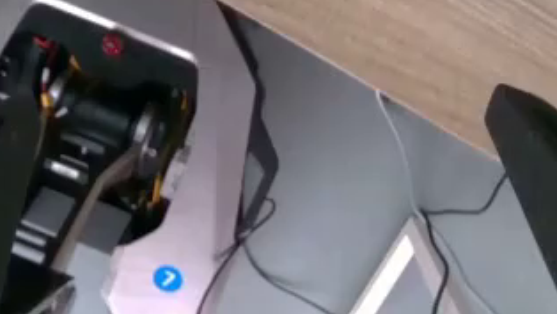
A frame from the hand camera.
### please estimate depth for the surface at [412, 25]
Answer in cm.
32.8 centimetres

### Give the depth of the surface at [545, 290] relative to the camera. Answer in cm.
128.6 centimetres

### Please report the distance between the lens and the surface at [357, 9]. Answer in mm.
324 millimetres

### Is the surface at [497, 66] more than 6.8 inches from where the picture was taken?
yes

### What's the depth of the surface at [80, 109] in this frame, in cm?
90.3 centimetres

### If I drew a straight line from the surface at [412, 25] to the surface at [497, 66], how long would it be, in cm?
5.3 centimetres

